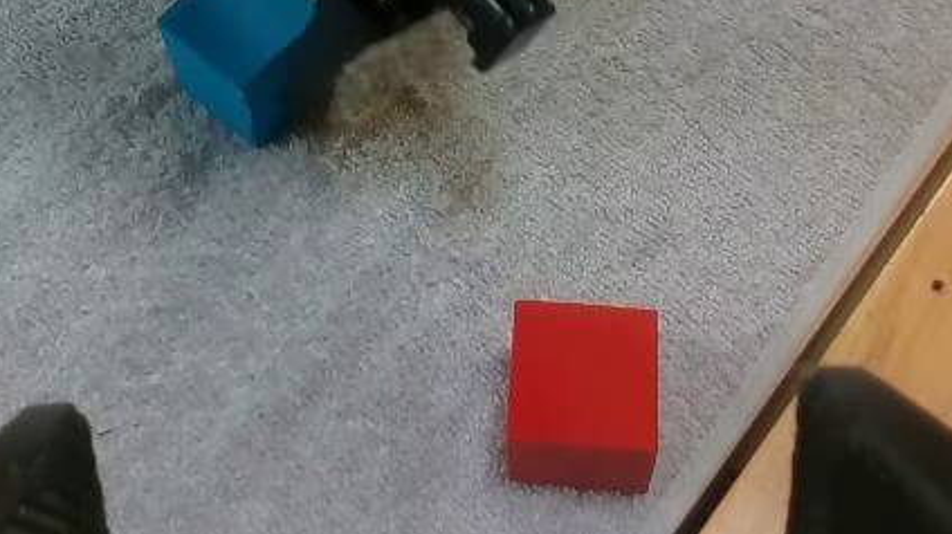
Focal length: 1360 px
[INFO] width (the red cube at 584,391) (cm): 4
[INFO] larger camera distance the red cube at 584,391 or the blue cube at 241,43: blue cube
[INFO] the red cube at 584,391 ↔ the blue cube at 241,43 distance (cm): 15
